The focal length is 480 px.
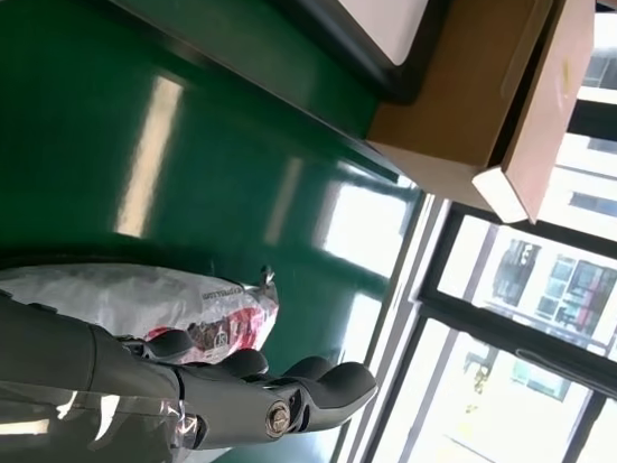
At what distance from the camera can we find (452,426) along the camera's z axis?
284.9 centimetres

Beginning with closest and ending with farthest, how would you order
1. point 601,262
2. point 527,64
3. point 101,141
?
point 101,141 < point 527,64 < point 601,262

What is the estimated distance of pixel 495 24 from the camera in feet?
1.44

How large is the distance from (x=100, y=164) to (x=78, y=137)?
0.02m

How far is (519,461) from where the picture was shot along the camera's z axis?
265.0 centimetres

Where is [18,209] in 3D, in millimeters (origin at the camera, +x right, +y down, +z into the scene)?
(-153, -12, 237)

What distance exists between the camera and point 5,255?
0.24 meters

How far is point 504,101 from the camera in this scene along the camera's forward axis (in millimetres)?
425

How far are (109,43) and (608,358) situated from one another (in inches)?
108.90

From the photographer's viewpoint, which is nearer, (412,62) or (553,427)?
(412,62)

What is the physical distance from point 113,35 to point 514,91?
0.32m

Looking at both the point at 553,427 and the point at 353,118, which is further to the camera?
the point at 553,427

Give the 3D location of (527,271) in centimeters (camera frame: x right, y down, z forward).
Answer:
(114.2, 21.4, 269.3)

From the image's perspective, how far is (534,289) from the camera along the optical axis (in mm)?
2666

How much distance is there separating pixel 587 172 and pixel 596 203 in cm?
16.8

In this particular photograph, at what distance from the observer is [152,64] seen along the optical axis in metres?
0.28

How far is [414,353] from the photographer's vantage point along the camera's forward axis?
299.2 cm

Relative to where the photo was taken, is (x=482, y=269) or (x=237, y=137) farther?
(x=482, y=269)

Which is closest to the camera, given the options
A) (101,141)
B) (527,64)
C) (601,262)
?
(101,141)

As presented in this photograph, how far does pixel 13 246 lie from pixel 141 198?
0.283 feet

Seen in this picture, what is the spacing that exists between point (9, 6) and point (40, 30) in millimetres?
18

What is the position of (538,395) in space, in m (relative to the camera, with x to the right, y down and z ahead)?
(1.176, 0.849, 2.637)

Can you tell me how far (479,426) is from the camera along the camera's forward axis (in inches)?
109.12
